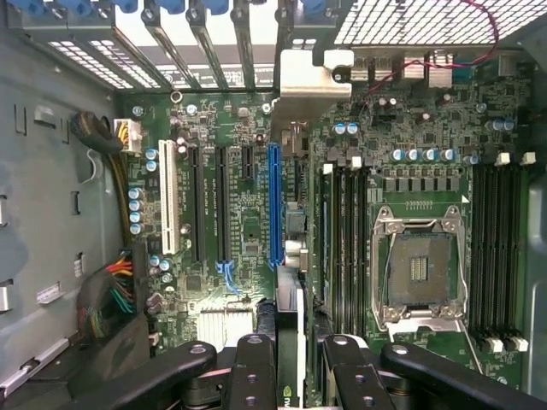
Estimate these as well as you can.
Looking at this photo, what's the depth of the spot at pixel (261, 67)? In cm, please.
21.3 centimeters
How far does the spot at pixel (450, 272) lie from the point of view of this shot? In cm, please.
27.2 centimeters
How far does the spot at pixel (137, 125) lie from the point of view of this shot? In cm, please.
25.2 centimeters
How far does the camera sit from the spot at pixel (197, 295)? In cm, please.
27.0 centimeters
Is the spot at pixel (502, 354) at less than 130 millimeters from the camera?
no
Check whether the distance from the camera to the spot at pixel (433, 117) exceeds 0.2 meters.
yes
